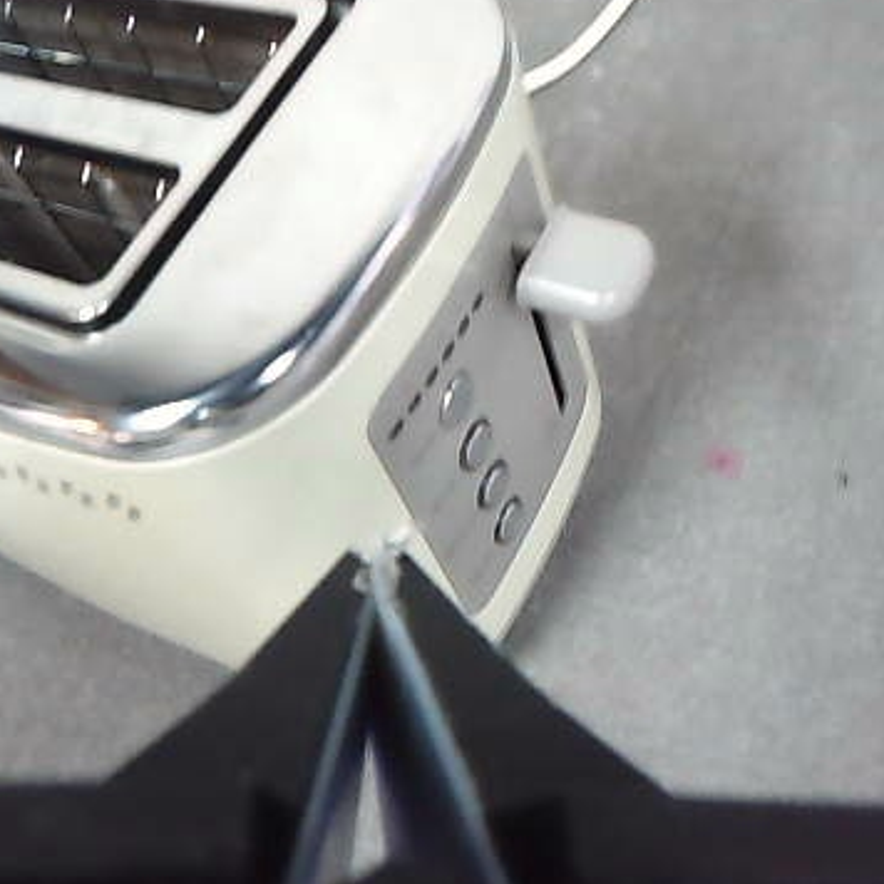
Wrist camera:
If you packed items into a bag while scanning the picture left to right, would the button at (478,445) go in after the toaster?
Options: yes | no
yes
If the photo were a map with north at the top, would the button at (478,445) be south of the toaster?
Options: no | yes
yes
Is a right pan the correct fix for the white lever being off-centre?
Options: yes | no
yes
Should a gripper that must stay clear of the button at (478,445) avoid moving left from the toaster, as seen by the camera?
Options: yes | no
no
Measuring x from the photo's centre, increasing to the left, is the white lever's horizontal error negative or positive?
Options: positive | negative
negative
